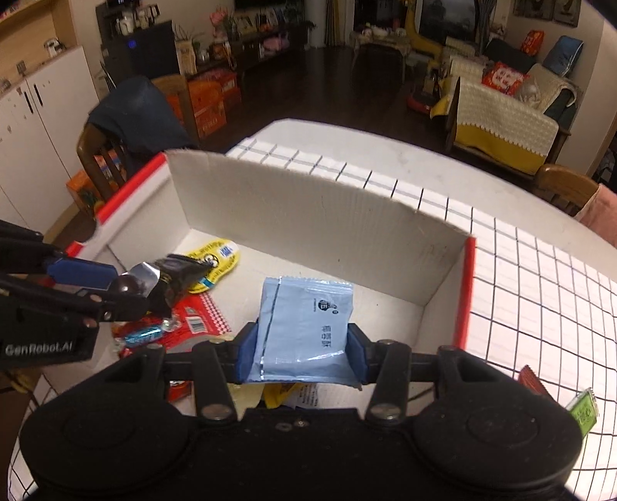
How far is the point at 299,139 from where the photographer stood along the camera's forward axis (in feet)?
1.395

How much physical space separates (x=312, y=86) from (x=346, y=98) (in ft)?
1.324

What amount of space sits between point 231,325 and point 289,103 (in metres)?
2.265

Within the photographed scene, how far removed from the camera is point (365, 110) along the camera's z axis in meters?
1.991

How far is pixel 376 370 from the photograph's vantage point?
0.317 ft

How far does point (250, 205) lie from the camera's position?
0.248 m

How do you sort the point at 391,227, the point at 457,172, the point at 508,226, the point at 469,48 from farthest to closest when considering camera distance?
the point at 469,48 > the point at 457,172 > the point at 508,226 > the point at 391,227

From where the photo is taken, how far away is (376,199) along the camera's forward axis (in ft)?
0.625

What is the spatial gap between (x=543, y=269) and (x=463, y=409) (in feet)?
1.181

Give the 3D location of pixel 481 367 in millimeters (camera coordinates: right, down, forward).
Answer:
(54, 31, 70)

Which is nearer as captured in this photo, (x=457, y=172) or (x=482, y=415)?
(x=482, y=415)

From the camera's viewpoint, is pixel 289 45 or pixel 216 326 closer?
pixel 216 326

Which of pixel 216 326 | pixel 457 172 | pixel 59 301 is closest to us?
pixel 59 301

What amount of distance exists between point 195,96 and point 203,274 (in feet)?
5.829

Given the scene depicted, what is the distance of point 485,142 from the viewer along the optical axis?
4.596ft

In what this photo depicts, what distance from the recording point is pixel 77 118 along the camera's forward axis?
1.132 meters

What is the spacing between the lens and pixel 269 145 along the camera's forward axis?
41.4 centimetres

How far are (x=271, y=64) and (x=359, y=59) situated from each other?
3.626ft

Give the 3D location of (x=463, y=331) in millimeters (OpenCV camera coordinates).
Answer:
(85, 36, 132)

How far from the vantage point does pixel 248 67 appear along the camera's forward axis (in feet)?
7.788

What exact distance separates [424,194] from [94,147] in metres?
0.705

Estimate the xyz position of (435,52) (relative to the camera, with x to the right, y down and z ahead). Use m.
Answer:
(1.888, -2.996, 2.912)

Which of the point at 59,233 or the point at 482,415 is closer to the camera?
the point at 482,415
